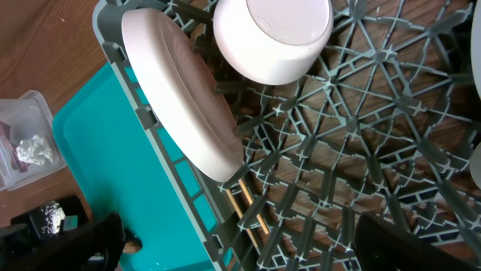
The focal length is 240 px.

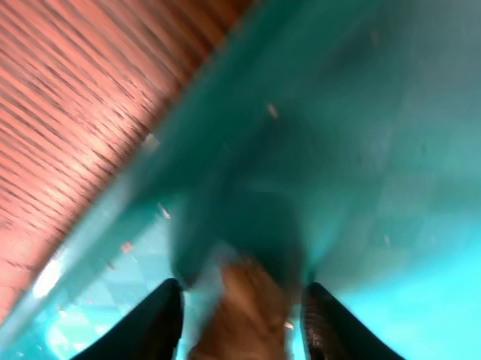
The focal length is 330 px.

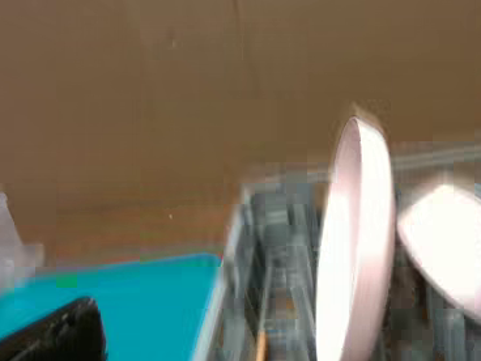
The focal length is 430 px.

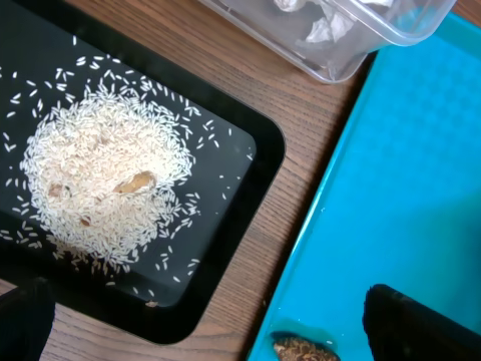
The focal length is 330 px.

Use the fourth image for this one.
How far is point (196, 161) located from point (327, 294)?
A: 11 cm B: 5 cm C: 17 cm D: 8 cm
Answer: C
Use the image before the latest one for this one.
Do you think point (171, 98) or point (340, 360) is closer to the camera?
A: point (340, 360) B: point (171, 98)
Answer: A
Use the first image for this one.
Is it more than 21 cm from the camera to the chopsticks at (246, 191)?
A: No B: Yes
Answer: B
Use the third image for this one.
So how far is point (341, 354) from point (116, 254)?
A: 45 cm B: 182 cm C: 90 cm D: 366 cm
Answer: A
